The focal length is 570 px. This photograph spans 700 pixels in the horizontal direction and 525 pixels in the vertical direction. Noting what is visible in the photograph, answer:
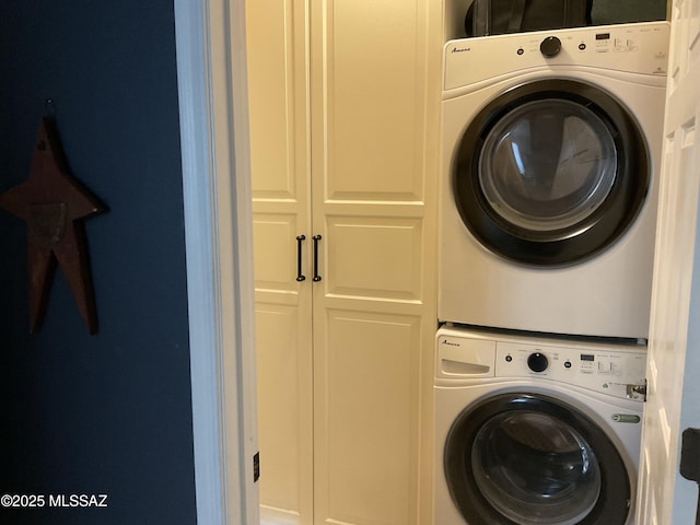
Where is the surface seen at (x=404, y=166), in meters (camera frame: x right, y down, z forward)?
(0.20, -0.35, 2.04)

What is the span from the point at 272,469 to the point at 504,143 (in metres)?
1.63

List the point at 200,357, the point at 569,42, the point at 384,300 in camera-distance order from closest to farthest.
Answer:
the point at 200,357, the point at 569,42, the point at 384,300

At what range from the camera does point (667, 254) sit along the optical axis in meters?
1.09

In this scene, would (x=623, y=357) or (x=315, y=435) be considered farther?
(x=315, y=435)

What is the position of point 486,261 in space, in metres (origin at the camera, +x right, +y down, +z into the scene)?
(0.42, 0.00, 1.75)

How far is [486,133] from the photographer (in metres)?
1.71

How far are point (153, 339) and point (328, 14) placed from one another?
1497mm

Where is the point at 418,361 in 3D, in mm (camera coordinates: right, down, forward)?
(255, 369, 2107)

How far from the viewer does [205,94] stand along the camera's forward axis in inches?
35.7

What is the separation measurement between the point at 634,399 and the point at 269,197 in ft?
4.74

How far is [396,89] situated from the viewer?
6.63ft

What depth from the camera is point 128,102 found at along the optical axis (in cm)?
99

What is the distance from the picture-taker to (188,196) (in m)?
0.94

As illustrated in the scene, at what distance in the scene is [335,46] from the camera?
2.07 meters

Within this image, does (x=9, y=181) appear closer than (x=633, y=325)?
Yes

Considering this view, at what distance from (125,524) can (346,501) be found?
1.34 metres

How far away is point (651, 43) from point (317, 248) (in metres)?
1.27

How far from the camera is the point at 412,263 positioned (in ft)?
6.83

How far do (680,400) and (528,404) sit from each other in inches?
37.6

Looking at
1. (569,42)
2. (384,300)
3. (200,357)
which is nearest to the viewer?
(200,357)

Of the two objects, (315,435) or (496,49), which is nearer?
(496,49)

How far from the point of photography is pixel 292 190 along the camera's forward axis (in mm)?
2201
